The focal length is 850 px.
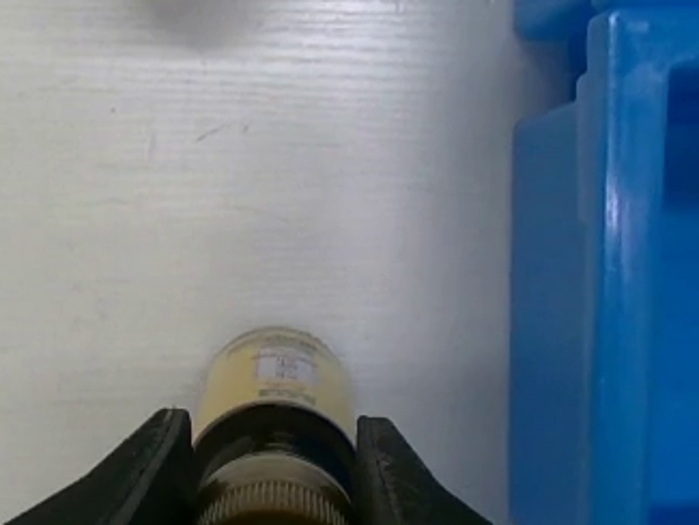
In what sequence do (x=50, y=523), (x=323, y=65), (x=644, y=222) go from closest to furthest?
(x=50, y=523) < (x=644, y=222) < (x=323, y=65)

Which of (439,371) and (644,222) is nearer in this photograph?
(644,222)

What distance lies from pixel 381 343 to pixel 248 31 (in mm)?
105

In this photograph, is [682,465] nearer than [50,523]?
No

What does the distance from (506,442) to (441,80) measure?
4.64 inches

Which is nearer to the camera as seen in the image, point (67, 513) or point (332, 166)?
point (67, 513)

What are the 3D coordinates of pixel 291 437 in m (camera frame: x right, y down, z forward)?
(-0.010, 0.030, 0.143)

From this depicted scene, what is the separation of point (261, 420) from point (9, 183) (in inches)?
6.05

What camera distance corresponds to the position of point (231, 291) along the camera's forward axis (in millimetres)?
268

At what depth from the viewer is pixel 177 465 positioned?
130 millimetres

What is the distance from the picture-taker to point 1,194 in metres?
0.260

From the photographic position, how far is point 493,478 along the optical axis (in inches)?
11.01

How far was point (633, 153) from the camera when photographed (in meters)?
0.160

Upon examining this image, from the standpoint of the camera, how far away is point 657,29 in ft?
0.520

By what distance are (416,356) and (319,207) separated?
0.057 metres

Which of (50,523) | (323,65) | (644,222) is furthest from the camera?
(323,65)

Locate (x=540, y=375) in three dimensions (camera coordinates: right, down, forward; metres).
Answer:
(0.051, 0.031, 0.229)

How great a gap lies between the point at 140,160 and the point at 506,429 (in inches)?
5.75

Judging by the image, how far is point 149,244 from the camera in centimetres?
26.5

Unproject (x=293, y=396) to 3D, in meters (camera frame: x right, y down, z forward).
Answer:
(-0.010, 0.025, 0.155)

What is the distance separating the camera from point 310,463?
0.133m

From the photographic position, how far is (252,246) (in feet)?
0.877

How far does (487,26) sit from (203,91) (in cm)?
8.9
